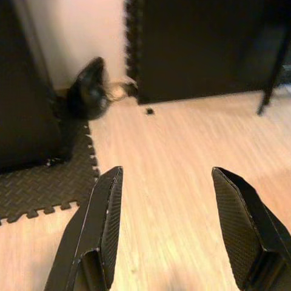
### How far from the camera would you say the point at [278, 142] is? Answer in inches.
40

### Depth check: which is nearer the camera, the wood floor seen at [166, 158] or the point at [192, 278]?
point at [192, 278]

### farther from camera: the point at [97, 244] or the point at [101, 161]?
point at [101, 161]

